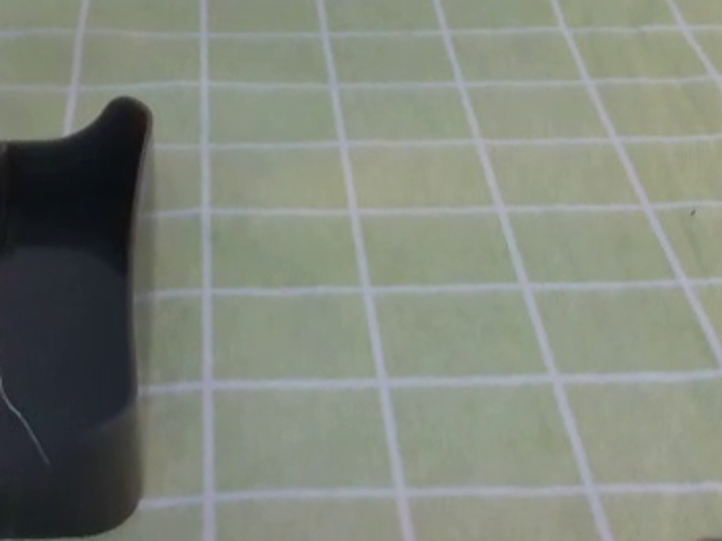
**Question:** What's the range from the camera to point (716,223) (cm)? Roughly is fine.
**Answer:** 45

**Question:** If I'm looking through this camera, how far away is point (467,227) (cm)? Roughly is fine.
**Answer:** 43

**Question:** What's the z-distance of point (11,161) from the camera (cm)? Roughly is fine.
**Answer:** 40

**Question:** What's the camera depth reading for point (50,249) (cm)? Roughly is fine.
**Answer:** 40

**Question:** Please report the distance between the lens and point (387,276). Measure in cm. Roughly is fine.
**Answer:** 41

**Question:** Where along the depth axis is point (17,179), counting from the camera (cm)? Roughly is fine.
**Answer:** 41

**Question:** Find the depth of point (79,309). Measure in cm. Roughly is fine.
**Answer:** 38

